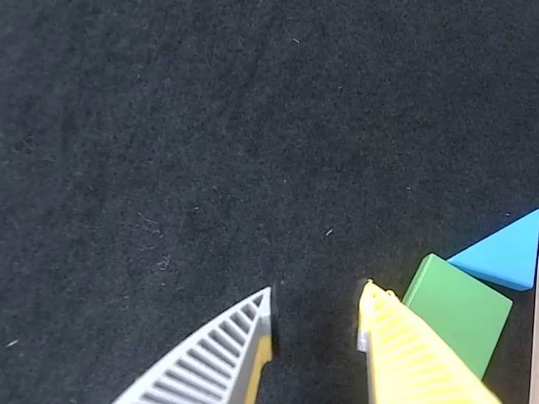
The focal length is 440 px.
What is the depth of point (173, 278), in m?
0.160
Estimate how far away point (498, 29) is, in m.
0.216
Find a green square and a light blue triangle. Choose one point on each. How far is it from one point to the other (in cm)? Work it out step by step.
Green square: at (459, 312), depth ~ 15.8 cm
Light blue triangle: at (502, 256), depth ~ 17.2 cm
Gap in the image plane ~ 2.9 cm
Depth gap = 17.2 - 15.8 = 1.4 cm
Straight-line distance = sqrt(gap in the image plane**2 + depth gap**2) = sqrt(2.9**2 + 1.4**2) = 3.2 cm
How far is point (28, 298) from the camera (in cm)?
15.3
